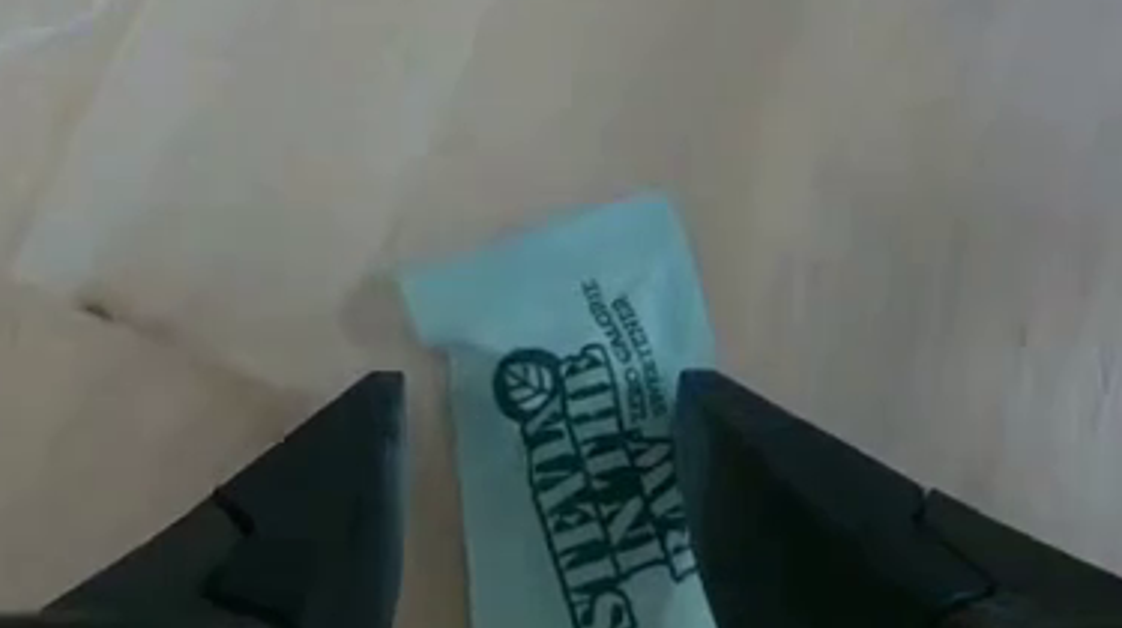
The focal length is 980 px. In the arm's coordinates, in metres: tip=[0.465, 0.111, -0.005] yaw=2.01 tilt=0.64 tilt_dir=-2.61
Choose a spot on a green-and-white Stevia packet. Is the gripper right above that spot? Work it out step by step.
Green-and-white Stevia packet: at (566, 318)
Spot straight below the gripper: (564, 423)
Offset right in the image: about 0.001 m
Offset up in the image: about 0.011 m
Image right, in the arm's axes = (cos(yaw), sin(yaw)) = (cos(2.01), sin(2.01)) = (-0.425, 0.905)
Image up, in the arm's axes = (-sin(yaw), cos(yaw)) = (-0.905, -0.425)
Move = offset right * image right + offset up * image up = 0.001 * (-0.425, 0.905) + 0.011 * (-0.905, -0.425) = (-0.010, -0.004) m
New position = tip + move = (0.465, 0.111) + (-0.010, -0.004) = (0.455, 0.107) m
Distance to move = sqrt((-0.010)^2 + (-0.004)^2) = 0.011 m
Lined up (within 0.02 m)? 0.011 < 0.02, so yes
